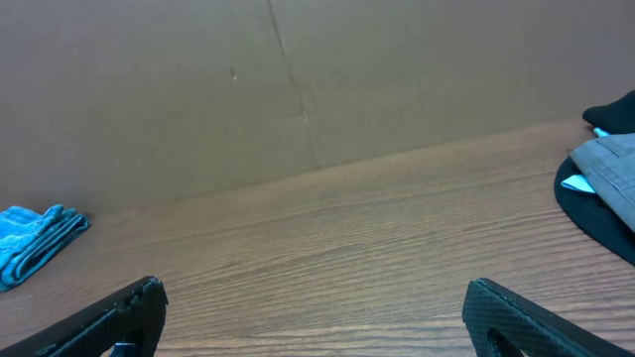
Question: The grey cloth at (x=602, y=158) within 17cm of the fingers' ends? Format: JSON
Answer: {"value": false}

